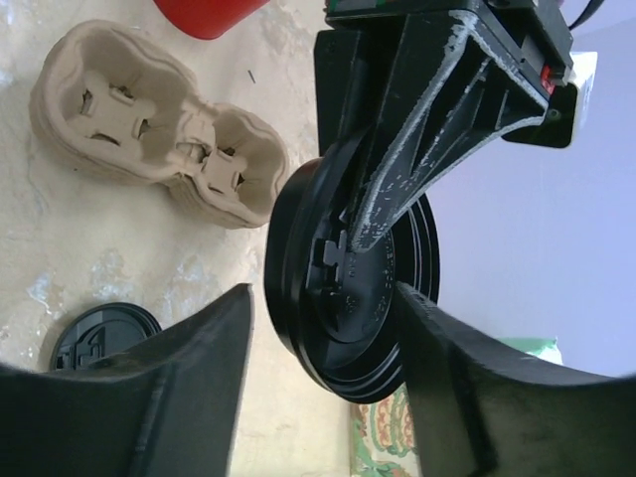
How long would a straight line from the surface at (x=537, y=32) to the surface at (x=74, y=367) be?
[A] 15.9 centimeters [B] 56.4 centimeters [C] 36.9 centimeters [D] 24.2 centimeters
[C]
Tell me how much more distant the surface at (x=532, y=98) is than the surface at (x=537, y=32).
2.2 centimeters
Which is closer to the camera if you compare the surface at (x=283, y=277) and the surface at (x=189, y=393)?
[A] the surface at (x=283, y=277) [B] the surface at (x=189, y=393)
[B]
